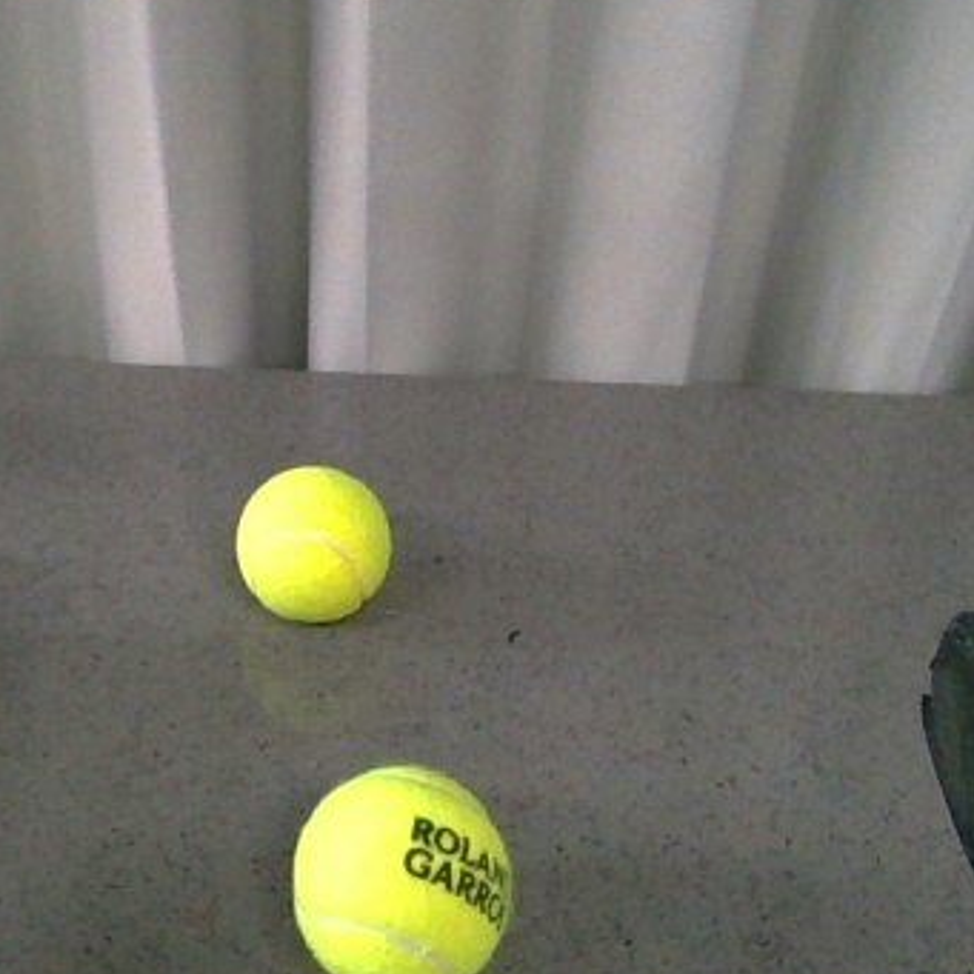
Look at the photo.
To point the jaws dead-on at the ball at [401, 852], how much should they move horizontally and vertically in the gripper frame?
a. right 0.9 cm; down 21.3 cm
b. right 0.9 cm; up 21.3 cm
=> a. right 0.9 cm; down 21.3 cm
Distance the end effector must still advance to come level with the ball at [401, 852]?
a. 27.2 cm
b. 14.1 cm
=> b. 14.1 cm
